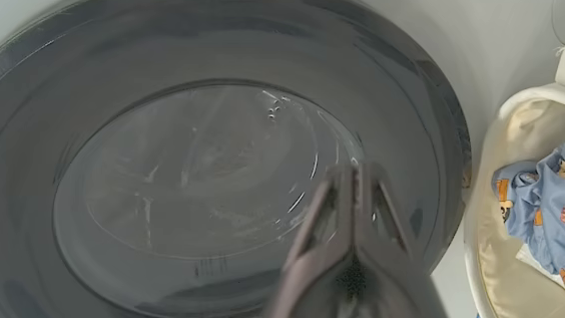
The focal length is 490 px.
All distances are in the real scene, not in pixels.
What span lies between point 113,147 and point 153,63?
0.353 feet

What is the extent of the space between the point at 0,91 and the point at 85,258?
21.1cm

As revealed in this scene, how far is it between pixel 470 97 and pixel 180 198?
0.977 ft

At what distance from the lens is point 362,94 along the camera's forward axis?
40.6 centimetres

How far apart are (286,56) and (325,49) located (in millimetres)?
31

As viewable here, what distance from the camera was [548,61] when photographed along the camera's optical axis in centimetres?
44.6

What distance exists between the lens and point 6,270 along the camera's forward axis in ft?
1.502

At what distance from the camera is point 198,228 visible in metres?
0.537

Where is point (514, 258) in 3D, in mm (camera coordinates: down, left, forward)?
(111, -257, 536)

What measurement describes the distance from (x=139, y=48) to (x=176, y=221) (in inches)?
8.69

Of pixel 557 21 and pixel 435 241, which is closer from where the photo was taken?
pixel 557 21

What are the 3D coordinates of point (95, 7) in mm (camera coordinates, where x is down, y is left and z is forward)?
(-95, 116, 319)

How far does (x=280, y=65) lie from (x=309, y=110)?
8.5 cm

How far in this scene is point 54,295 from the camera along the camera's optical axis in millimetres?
494

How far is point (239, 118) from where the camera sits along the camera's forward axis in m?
0.465

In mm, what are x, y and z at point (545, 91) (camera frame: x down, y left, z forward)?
(-52, -206, 363)

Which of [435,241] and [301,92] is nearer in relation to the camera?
[301,92]

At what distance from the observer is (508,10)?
0.408m

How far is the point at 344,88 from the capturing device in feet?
1.326

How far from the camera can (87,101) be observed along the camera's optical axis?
38.6cm
